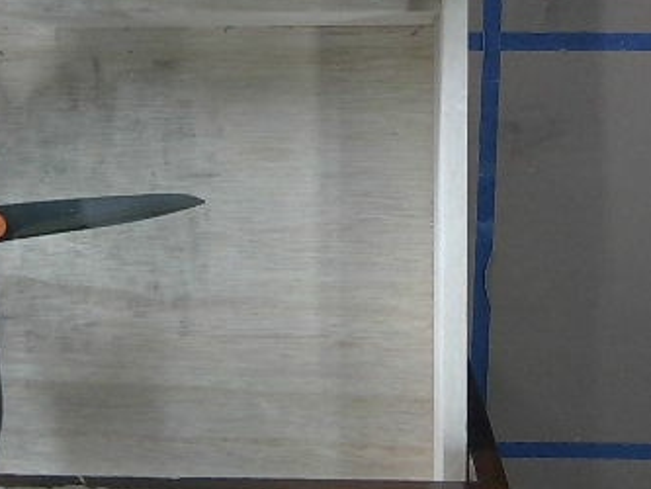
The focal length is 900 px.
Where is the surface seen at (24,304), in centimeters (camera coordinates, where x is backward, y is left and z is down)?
(-41.4, 13.5, 2.6)

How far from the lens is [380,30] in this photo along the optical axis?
384mm

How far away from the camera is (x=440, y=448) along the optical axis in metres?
0.362

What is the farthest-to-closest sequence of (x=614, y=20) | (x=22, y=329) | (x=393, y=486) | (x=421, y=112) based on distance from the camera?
1. (x=614, y=20)
2. (x=22, y=329)
3. (x=421, y=112)
4. (x=393, y=486)

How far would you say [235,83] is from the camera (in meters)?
0.392

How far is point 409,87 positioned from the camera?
1.274ft

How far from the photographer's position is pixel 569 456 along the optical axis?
536 millimetres

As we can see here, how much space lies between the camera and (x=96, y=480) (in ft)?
1.134

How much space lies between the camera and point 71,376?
419 mm

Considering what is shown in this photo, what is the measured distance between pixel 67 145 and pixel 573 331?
0.974ft

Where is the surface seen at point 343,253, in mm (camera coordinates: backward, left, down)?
(-400, -8, 4)

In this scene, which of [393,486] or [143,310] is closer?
[393,486]

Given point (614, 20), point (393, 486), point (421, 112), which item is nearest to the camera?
point (393, 486)

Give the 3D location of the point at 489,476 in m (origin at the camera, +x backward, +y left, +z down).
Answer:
(-0.335, -0.060, 0.085)

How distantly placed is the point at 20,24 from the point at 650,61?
1.056ft

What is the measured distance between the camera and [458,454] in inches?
13.88

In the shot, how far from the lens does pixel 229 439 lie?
0.419m

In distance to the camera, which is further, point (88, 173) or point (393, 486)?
point (88, 173)

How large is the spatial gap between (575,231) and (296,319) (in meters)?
0.188

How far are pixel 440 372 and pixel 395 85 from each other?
0.124 meters

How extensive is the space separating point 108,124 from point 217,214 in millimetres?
62

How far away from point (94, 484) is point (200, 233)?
4.55 inches
